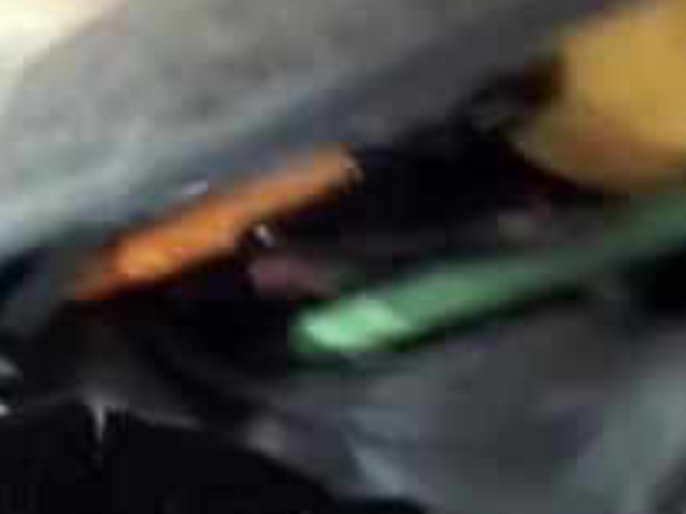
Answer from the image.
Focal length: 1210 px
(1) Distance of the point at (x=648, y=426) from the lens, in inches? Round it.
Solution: Estimated at 7 inches.
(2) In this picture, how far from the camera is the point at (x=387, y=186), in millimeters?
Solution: Looks like 196 millimeters.
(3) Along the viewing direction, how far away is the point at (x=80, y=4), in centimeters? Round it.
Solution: 31 centimeters, roughly.
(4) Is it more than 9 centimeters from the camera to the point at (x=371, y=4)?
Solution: yes
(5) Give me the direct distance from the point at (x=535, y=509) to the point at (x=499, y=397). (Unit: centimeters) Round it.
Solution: About 2 centimeters, straight-line.
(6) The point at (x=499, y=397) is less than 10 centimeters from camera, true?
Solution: no
